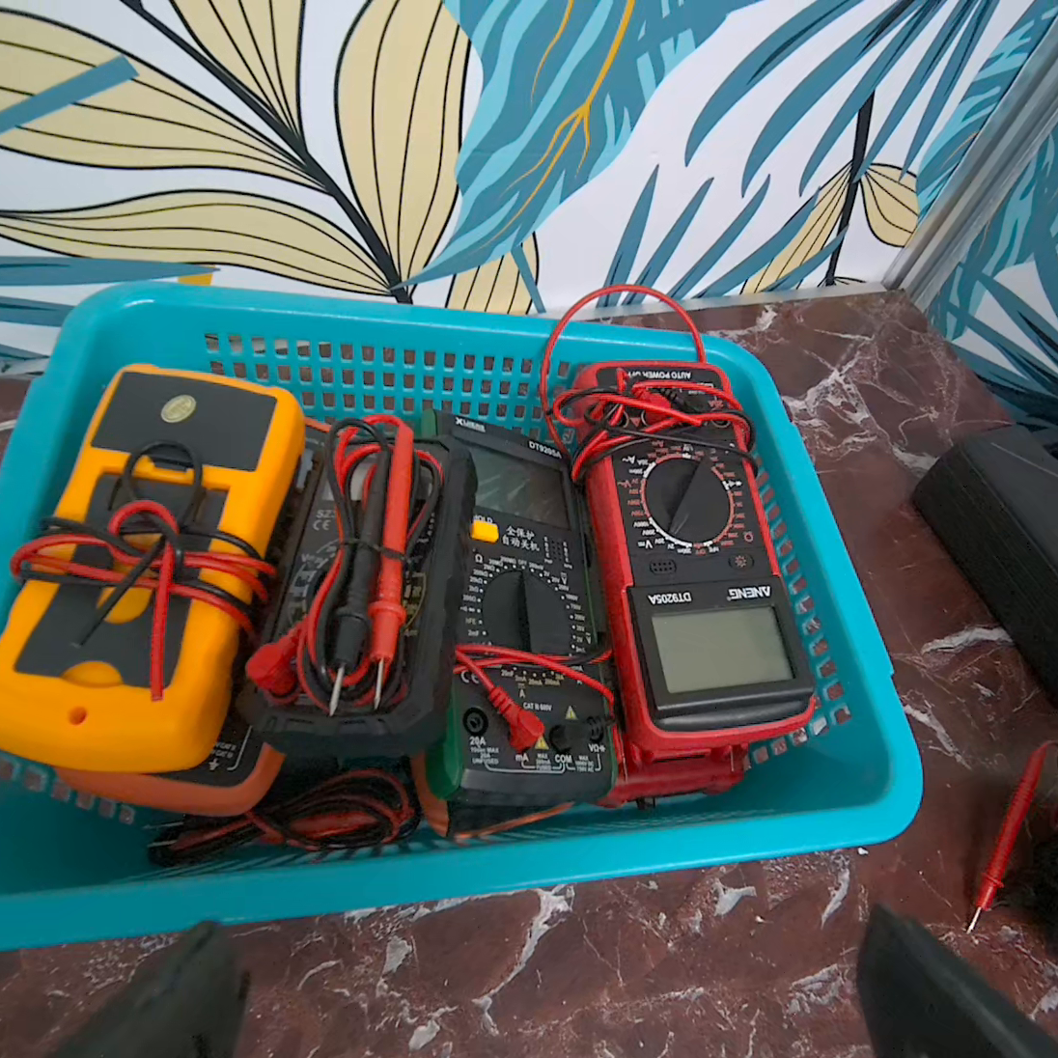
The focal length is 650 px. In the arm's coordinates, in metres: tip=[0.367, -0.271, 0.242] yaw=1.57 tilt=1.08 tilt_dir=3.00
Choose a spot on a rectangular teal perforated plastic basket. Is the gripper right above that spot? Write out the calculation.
Rectangular teal perforated plastic basket: pixel (430, 884)
Where the gripper would land: (423, 1009)
Offset right in the image ≈ -0.010 m
Offset up in the image ≈ 0.028 m
Image right, in the arm's axes = (cos(yaw), sin(yaw)) = (cos(1.57), sin(1.57)) = (0.001, 1.000)
Image up, in the arm's axes = (-sin(yaw), cos(yaw)) = (-1.000, 0.001)
Move = offset right × image right + offset up × image up = -0.010 × (0.001, 1.000) + 0.028 × (-1.000, 0.001) = (-0.028, -0.010) m
New position = tip + move = (0.367, -0.271) + (-0.028, -0.010) = (0.339, -0.281) m
Distance to move = √((-0.028)² + (-0.010)²) = 0.030 m
Lined up (within 0.02 m)? 0.030 ≥ 0.02, so no
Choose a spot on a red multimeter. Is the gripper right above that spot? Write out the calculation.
Red multimeter: pixel (702, 562)
Where the gripper would land: (423, 1009)
Offset right in the image ≈ 0.105 m
Offset up in the image ≈ 0.165 m
Image right, in the arm's axes = (cos(yaw), sin(yaw)) = (cos(1.57), sin(1.57)) = (0.001, 1.000)
Image up, in the arm's axes = (-sin(yaw), cos(yaw)) = (-1.000, 0.001)
Move = offset right × image right + offset up × image up = 0.105 × (0.001, 1.000) + 0.165 × (-1.000, 0.001) = (-0.165, 0.105) m
New position = tip + move = (0.367, -0.271) + (-0.165, 0.105) = (0.202, -0.166) m
Distance to move = √((-0.165)² + 0.105²) = 0.196 m
Lined up (within 0.02 m)? 0.196 ≥ 0.02, so no
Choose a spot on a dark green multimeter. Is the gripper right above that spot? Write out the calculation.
Dark green multimeter: pixel (529, 622)
Where the gripper would land: (423, 1009)
Offset right in the image ≈ 0.023 m
Offset up in the image ≈ 0.127 m
Image right, in the arm's axes = (cos(yaw), sin(yaw)) = (cos(1.57), sin(1.57)) = (0.001, 1.000)
Image up, in the arm's axes = (-sin(yaw), cos(yaw)) = (-1.000, 0.001)
Move = offset right × image right + offset up × image up = 0.023 × (0.001, 1.000) + 0.127 × (-1.000, 0.001) = (-0.127, 0.023) m
New position = tip + move = (0.367, -0.271) + (-0.127, 0.023) = (0.240, -0.248) m
Distance to move = √((-0.127)² + 0.023²) = 0.129 m
Lined up (within 0.02 m)? 0.129 ≥ 0.02, so no
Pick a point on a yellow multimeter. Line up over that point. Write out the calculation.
Yellow multimeter: pixel (137, 570)
Where the gripper would land: (423, 1009)
Offset right in the image ≈ -0.111 m
Offset up in the image ≈ 0.103 m
Image right, in the arm's axes = (cos(yaw), sin(yaw)) = (cos(1.57), sin(1.57)) = (0.001, 1.000)
Image up, in the arm's axes = (-sin(yaw), cos(yaw)) = (-1.000, 0.001)
Move = offset right × image right + offset up × image up = -0.111 × (0.001, 1.000) + 0.103 × (-1.000, 0.001) = (-0.103, -0.111) m
New position = tip + move = (0.367, -0.271) + (-0.103, -0.111) = (0.264, -0.382) m
Distance to move = √((-0.103)² + (-0.111)²) = 0.151 m
Lined up before the move (within 0.02 m)? 0.151 ≥ 0.02, so no
